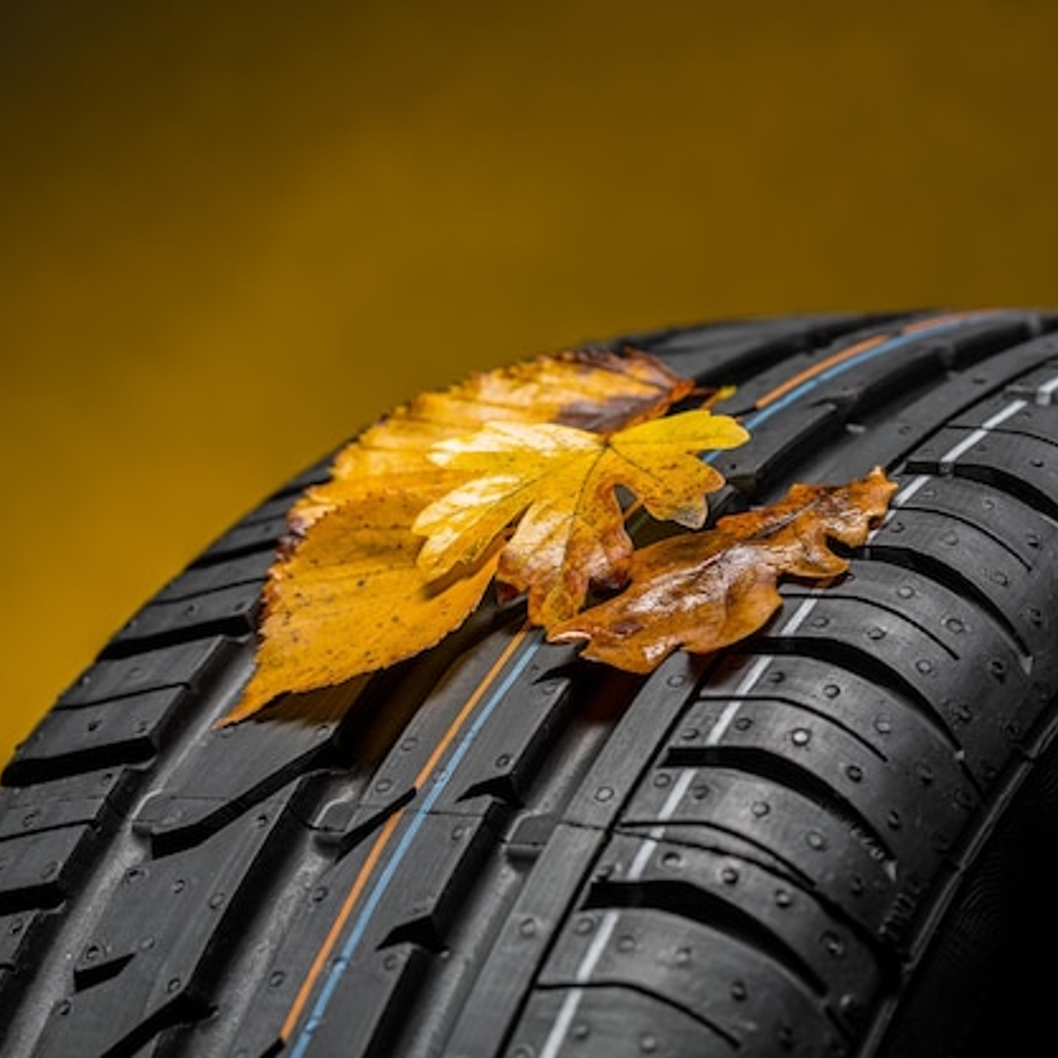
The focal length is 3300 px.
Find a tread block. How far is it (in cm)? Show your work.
Location: (838, 775)
Opposite edges: (688, 716), (965, 820)
Span in the image = sqrt((965 - 688)**2 + (820 - 716)**2) = 296 px
Actual span ~ 4.8 cm
Distance from the camera = focal length * actual span / span in the image = 3300 * 4.8 / 296 = 53.5 cm
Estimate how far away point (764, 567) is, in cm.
57.3
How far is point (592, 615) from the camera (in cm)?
57.0
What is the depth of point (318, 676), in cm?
59.2
